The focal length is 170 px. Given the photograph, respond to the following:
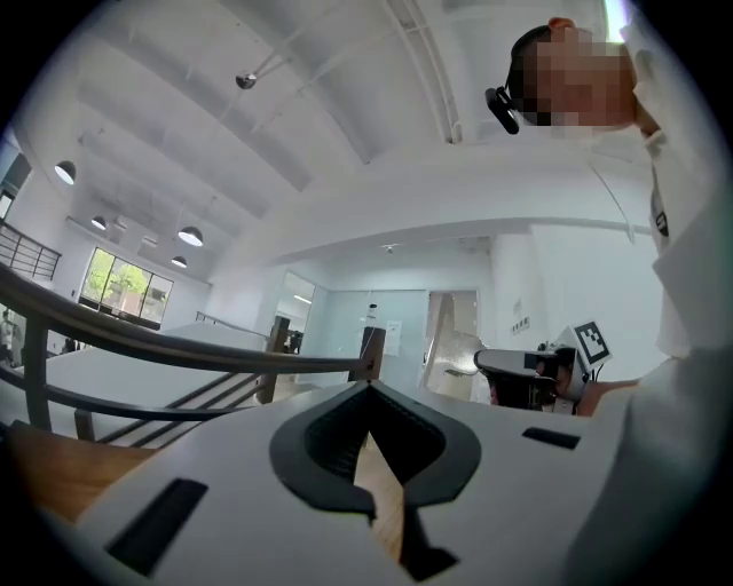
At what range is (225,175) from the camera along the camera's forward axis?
8.173ft

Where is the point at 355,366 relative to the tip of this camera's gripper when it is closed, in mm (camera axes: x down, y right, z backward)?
(461, -87, -1054)

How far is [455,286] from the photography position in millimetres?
3045

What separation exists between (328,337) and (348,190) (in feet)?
10.489

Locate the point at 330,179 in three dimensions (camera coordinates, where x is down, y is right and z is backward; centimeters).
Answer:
(-196.1, -61.7, -258.2)

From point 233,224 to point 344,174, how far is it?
3597 millimetres

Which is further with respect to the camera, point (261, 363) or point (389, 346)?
point (389, 346)

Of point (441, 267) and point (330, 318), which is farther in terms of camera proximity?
point (330, 318)

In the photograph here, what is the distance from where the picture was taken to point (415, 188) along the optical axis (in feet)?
5.266

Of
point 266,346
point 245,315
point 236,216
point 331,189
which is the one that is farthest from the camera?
point 236,216

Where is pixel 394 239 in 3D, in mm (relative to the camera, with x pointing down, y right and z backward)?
(-551, 280, -1684)

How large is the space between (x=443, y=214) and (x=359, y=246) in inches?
37.81

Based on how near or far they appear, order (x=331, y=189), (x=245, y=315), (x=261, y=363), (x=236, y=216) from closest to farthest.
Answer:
(x=261, y=363), (x=331, y=189), (x=245, y=315), (x=236, y=216)

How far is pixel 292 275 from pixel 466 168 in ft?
12.193

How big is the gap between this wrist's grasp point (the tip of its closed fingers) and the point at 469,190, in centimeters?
179.9

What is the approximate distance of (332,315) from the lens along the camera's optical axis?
420.9 centimetres

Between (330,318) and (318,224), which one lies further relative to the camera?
(330,318)

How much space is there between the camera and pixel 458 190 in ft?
4.409

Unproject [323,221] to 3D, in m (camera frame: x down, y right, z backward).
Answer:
(-0.984, -0.582, -2.187)

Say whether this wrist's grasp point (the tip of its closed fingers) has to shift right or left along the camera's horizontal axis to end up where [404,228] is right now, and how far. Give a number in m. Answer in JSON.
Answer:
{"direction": "right", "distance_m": 0.338}

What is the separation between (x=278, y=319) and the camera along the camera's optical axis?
82.72 inches

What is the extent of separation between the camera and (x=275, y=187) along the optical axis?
9.540 ft

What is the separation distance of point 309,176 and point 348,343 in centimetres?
348.3

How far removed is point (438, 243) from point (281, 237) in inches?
120.26

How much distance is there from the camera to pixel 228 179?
2.592m

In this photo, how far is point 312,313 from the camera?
4028 mm

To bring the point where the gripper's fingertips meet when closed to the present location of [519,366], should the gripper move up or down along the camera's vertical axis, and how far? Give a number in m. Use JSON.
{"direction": "down", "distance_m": 0.032}
